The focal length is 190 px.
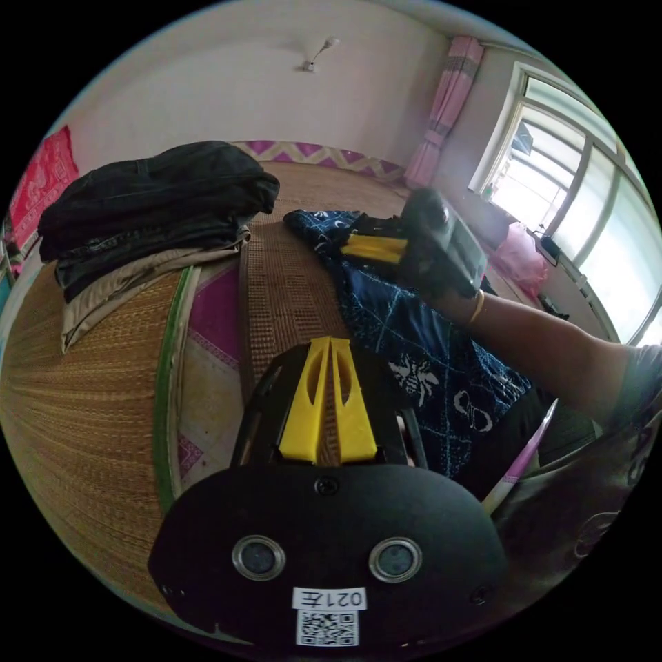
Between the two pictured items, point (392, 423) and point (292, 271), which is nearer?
point (392, 423)

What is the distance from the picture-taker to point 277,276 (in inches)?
13.29

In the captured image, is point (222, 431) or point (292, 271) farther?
point (292, 271)

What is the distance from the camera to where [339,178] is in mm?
1101

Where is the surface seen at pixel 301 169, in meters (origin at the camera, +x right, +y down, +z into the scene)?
(-0.249, -1.249, 1.116)

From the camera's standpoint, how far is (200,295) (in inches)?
11.50

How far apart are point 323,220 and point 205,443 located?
1.870ft

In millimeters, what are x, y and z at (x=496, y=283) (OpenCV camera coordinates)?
(657, -221, 615)

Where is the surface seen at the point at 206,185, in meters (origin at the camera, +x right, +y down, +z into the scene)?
(-0.206, -0.244, 0.213)

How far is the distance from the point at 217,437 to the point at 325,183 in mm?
1244

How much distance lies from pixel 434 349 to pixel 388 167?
2.284 meters

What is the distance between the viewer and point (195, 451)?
0.556ft

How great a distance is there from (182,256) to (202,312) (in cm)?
12.1

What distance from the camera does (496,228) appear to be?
109.4cm

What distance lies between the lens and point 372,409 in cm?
7.6

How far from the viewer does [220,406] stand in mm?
210

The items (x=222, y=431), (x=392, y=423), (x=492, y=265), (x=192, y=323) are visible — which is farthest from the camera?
(x=492, y=265)

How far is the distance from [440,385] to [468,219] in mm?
1789

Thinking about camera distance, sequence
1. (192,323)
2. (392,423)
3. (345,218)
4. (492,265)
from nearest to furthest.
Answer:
(392,423)
(192,323)
(345,218)
(492,265)

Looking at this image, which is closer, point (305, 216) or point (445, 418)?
point (445, 418)

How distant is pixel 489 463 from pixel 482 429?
0.058 m

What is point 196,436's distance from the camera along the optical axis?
0.180 meters

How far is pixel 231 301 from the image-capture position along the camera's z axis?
302 mm
